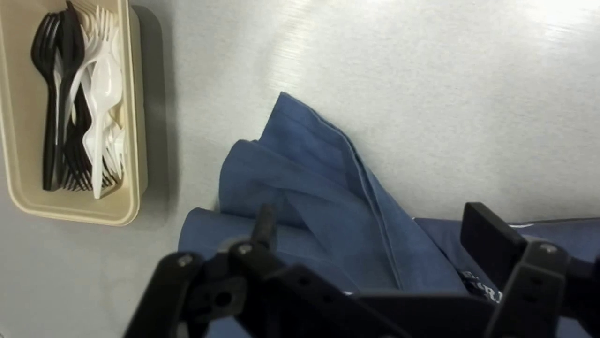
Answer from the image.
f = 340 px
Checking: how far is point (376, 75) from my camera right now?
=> 28.7 cm.
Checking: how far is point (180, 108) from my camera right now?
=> 33.7 cm.
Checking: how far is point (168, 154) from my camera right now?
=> 34.9 cm.
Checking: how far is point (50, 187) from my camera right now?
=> 36.4 cm.
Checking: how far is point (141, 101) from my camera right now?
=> 33.3 cm.
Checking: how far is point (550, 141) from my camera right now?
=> 26.4 cm.
